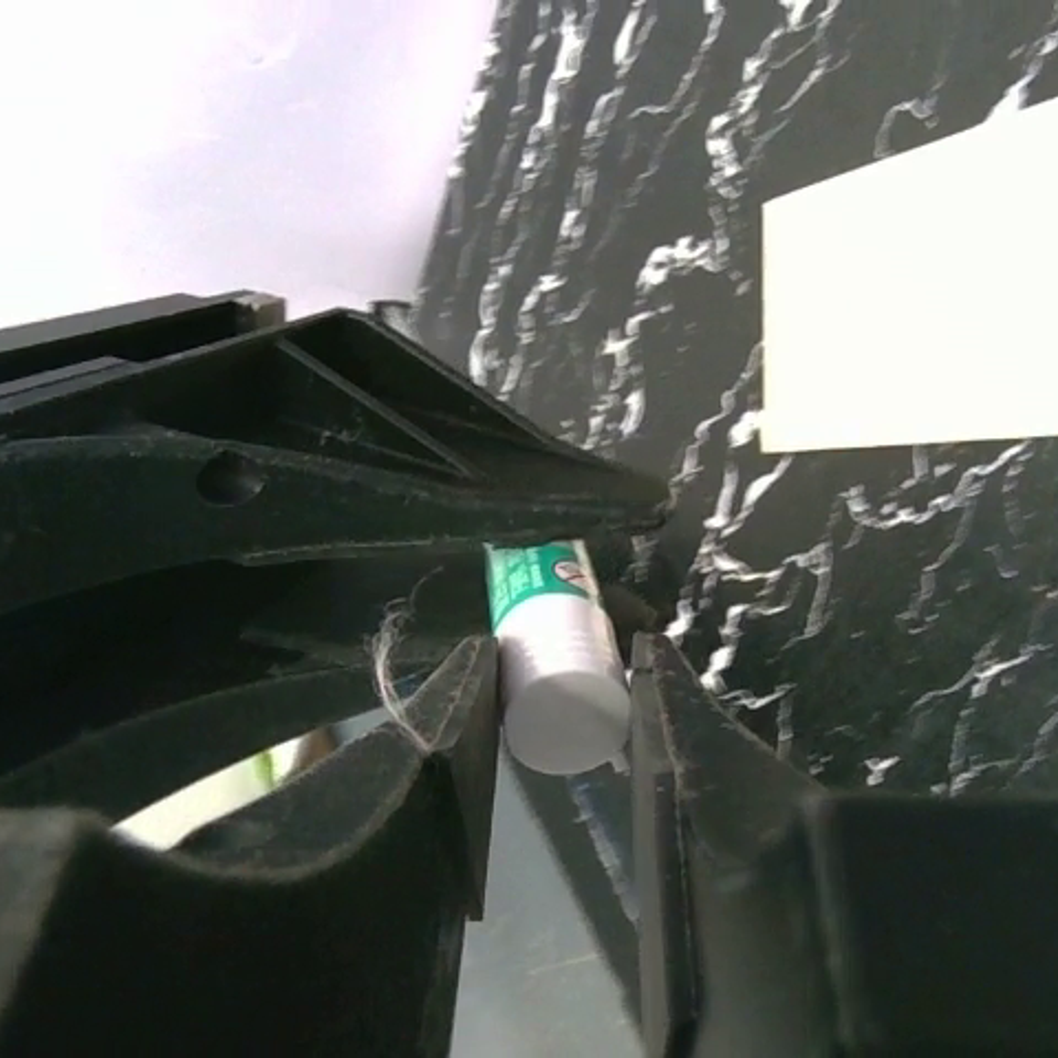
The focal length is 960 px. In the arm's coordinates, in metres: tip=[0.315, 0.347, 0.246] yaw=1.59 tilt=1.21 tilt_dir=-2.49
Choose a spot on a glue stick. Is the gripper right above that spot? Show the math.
Glue stick: at (563, 671)
Going straight down, the gripper lands at: (564, 651)
Offset right in the picture ≈ 0.007 m
Offset up in the picture ≈ -0.002 m
Picture right, in the arm's axes = (cos(yaw), sin(yaw)) = (cos(1.59), sin(1.59)) = (-0.019, 1.000)
Picture up, in the arm's axes = (-sin(yaw), cos(yaw)) = (-1.000, -0.019)
Move = offset right * picture right + offset up * picture up = 0.007 * (-0.019, 1.000) + (-0.002) * (-1.000, -0.019) = (0.002, 0.007) m
New position = tip + move = (0.315, 0.347) + (0.002, 0.007) = (0.317, 0.354) m
Length of the move = sqrt(0.002^2 + 0.007^2) = 0.007 m
Lined up (within 0.02 m)? 0.007 < 0.02, so yes
